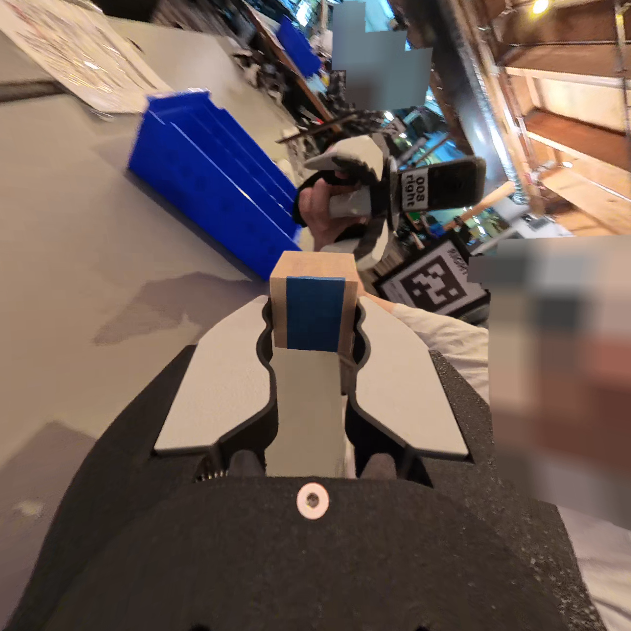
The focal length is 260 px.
Find out if the grey table at x=68, y=273 is farther than 15 centimeters from the camera
(Y/N)
Y
The black-and-white marker board at x=433, y=287 to the blue bin at x=204, y=184, how far? Answer in a sentence.
It comes to 73.4 centimeters.
Is it the blue bin at x=204, y=184 or the point at x=624, y=82 that's farther from the camera? Answer in a sentence.
The point at x=624, y=82 lies farther out.
From the camera, how far is the wooden cube at x=315, y=317? Answer in a sentence.
I'd say 12.1 centimeters.
